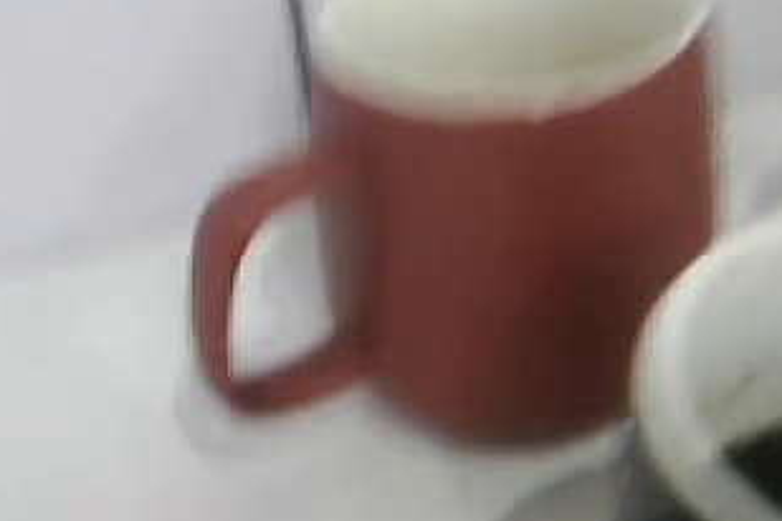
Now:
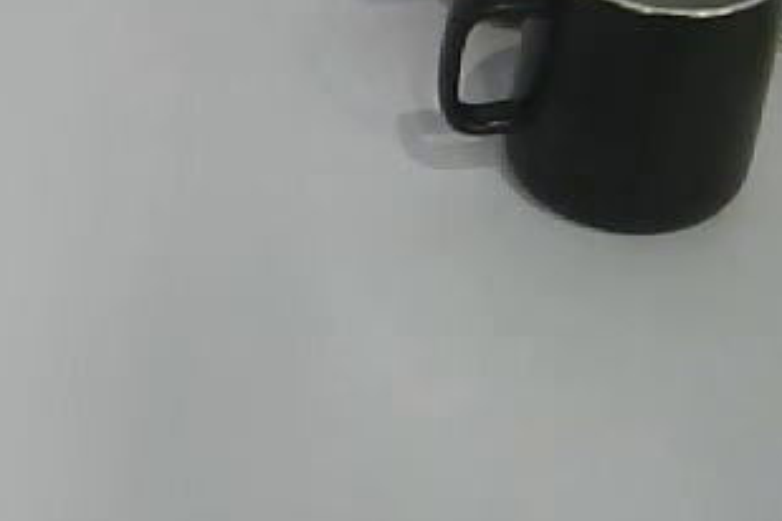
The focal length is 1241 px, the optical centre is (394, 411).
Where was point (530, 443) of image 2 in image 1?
out of view
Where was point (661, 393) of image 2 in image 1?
out of view
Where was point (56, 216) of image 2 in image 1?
out of view
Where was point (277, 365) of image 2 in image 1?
out of view
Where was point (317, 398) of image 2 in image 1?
out of view
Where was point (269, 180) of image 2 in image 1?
out of view
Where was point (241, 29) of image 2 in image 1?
out of view
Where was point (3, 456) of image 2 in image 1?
out of view
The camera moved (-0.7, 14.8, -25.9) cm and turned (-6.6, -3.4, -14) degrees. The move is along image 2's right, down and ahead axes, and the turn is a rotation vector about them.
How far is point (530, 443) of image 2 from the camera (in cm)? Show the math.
Match in image 1: out of view, so can't triangulate
Estimated depth ≈ 37.3 cm
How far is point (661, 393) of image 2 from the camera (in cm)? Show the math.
Match in image 1: out of view, so can't triangulate
Estimated depth ≈ 38.9 cm
